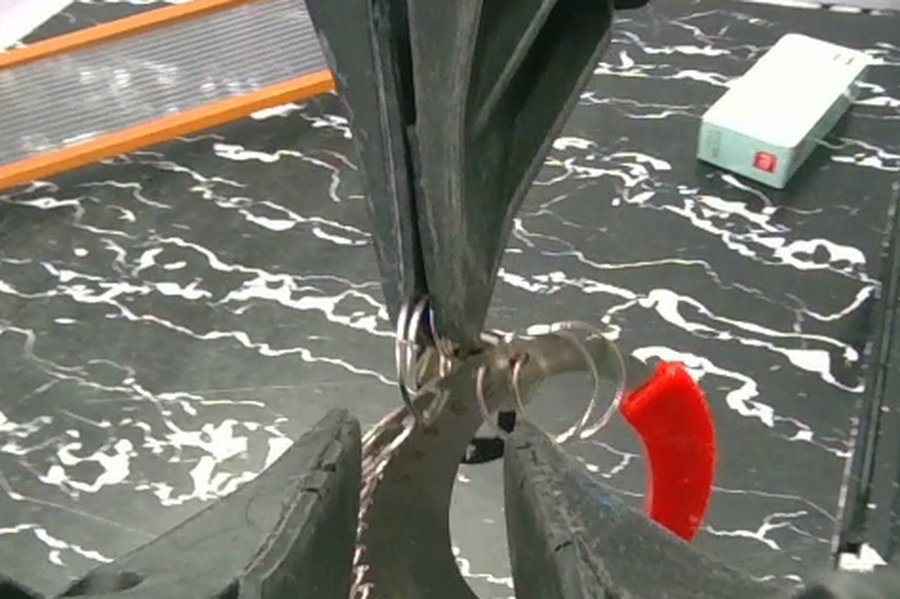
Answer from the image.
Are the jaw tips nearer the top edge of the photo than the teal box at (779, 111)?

no

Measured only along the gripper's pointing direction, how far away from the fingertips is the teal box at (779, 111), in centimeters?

approximately 32.6 cm

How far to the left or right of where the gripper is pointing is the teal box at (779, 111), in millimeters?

right: 201 mm

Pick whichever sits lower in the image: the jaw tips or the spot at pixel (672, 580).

the spot at pixel (672, 580)

